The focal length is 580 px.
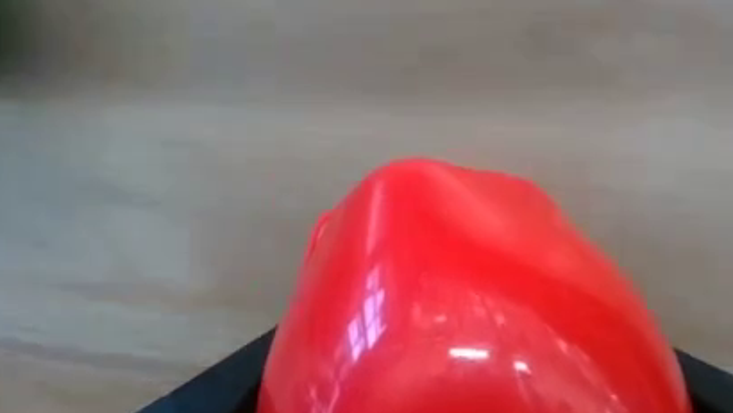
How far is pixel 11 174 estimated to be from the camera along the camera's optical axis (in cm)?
14.8

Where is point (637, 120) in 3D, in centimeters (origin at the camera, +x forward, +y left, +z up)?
(11.6, -5.5, 1.7)

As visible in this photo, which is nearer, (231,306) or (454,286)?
(454,286)

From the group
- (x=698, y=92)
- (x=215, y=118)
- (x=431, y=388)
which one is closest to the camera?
(x=431, y=388)

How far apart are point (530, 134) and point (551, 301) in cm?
6.0

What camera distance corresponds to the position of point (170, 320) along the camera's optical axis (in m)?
0.14

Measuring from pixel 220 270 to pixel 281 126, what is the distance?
36 mm

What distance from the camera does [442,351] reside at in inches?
2.54

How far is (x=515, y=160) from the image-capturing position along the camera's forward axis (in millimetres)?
122

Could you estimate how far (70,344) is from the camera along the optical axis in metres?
0.15

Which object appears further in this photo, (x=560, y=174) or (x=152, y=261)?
(x=152, y=261)

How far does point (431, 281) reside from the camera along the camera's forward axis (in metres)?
0.07

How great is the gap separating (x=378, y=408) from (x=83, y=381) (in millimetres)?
111

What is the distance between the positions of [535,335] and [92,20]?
0.13m

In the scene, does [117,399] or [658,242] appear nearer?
[658,242]

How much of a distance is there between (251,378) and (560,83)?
8.4cm

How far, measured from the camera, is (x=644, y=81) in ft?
0.38

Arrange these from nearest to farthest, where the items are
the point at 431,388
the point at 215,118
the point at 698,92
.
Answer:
the point at 431,388 < the point at 698,92 < the point at 215,118

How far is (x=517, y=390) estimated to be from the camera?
0.06m

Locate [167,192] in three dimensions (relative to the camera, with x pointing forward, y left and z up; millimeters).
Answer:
(139, 47, 3)

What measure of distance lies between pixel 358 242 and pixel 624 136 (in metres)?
0.07

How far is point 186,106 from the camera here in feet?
0.45

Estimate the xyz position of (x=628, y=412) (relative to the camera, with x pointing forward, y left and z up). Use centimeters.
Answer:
(6.2, -2.9, -2.3)
